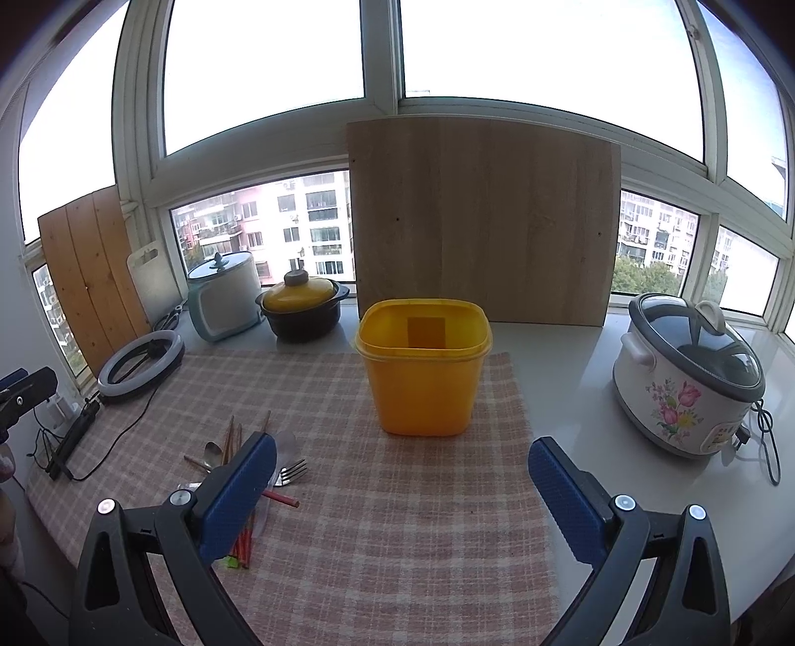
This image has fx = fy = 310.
Determine the physical width of the yellow bin at <423, 365>.
1) 19.9 inches
2) 4.8 inches
3) 9.8 inches
4) 2.4 inches
2)
Compare the depth of the white counter at <566, 378> and the yellow bin at <423, 365>; which is closer to the camera?
1) the yellow bin
2) the white counter
1)
what depth is the large board at <481, 218> at
1) 14.5 inches
2) 20.7 inches
2)
